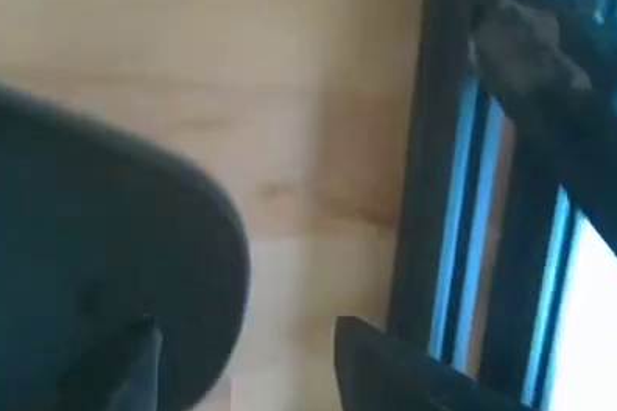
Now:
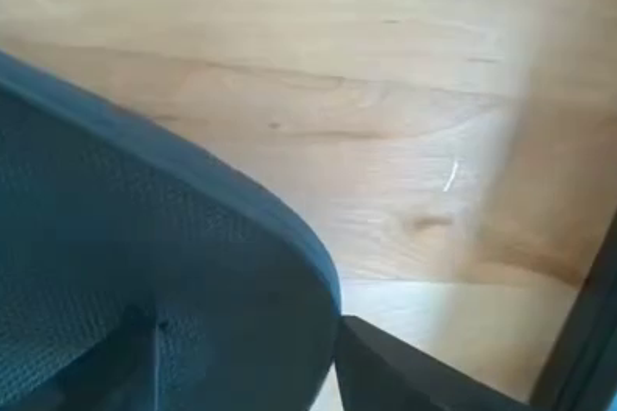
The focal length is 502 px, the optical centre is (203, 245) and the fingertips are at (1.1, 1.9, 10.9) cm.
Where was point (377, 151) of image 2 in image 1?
[230, 137]
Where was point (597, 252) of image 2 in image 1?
[401, 200]
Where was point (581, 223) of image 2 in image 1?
[383, 178]
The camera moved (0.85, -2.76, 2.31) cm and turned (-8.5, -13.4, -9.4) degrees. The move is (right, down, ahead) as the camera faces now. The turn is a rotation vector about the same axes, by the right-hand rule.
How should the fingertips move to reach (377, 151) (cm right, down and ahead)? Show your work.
Same point in image 1: (230, 137)
Lens distortion: small
Corrected for the turn = (230, 137) rotated by (8.5, 13.4, 9.4) degrees = (381, 65)
Parallax in y = 65 - 151 = -86 px
Pixels from centre = 65 - 245 = -180 px
Depth = (focal length * move down - pixels from centre * move ahead) / parallax = (502 * (-2.76) - (-180) * 2.31) / (-86) = (-1385.52 - (-415.8)) / (-86) = -969.72 / (-86) = 11.3 cm
Right of the camera = (x - centre x) * depth / focal length = (377 - 203) * 11.3 / 502 = 3.9 cm
Down from the camera = (y - centre y) * depth / focal length = (151 - 245) * 11.3 / 502 = -2.1 cm
From the fingertips = (right, down, depth) - fingertips = (3.9, -2.1, 11.3) - (1.1, 1.9, 10.9) = (2.8, -4.0, 0.4) cm
Between the fingers? no
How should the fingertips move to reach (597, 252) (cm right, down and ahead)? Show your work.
Same point in image 1: (401, 200)
Lens distortion: small
Corrected for the turn = (401, 200) rotated by (8.5, 13.4, 9.4) degrees = (572, 161)
Parallax in y = 161 - 252 = -91 px
Pixels from centre = 161 - 245 = -84 px
Depth = (focal length * move down - pixels from centre * move ahead) / parallax = (502 * (-2.76) - (-84) * 2.31) / (-91) = (-1385.52 - (-194.04)) / (-91) = -1191.48 / (-91) = 13.1 cm
Right of the camera = (x - centre x) * depth / focal length = (597 - 203) * 13.1 / 502 = 10.3 cm
Down from the camera = (y - centre y) * depth / focal length = (252 - 245) * 13.1 / 502 = 0.2 cm
From the fingertips = (right, down, depth) - fingertips = (10.3, 0.2, 13.1) - (1.1, 1.9, 10.9) = (9.2, -1.7, 2.2) cm
Between the fingers? no
